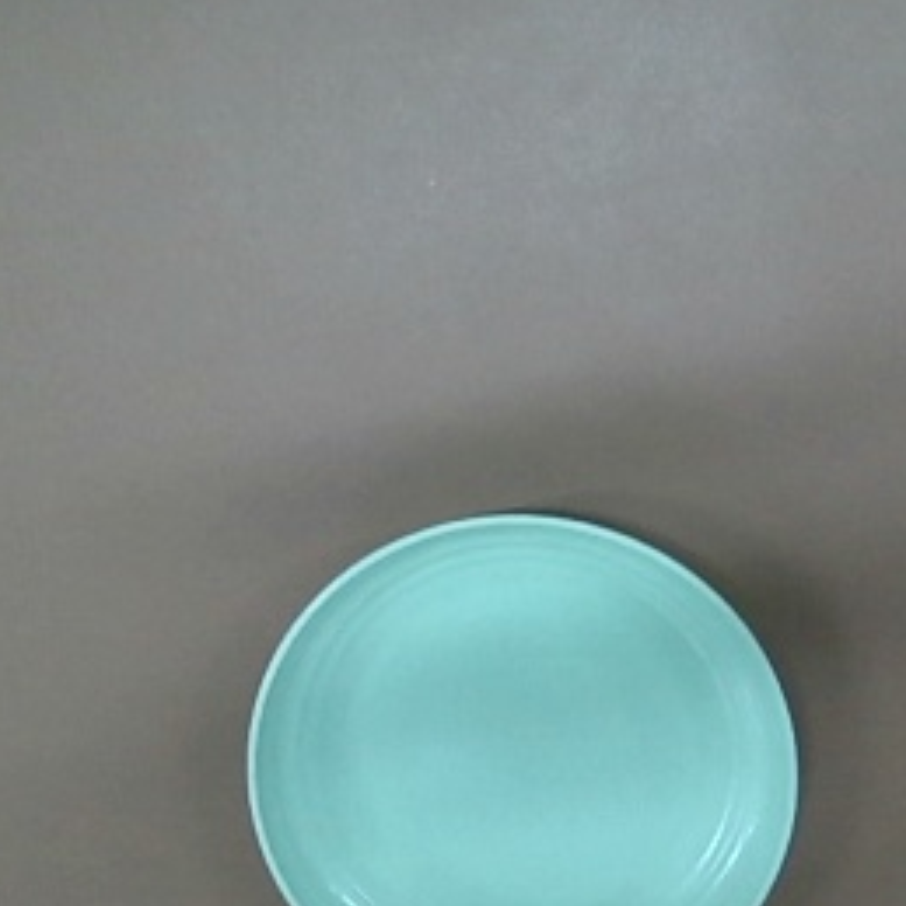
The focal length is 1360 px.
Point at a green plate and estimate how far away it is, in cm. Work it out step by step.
Pixel: (522, 757)
Edge pixels: (250, 771), (795, 771)
Size in the image = 795 - 250 = 545 px
Physical size ~ 19.5 cm
Depth = focal length * physical size / size in the image = 1360 * 19.5 / 545 = 48.7 cm
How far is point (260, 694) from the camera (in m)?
0.475
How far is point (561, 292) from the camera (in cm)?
47.6
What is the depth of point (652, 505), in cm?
48.9
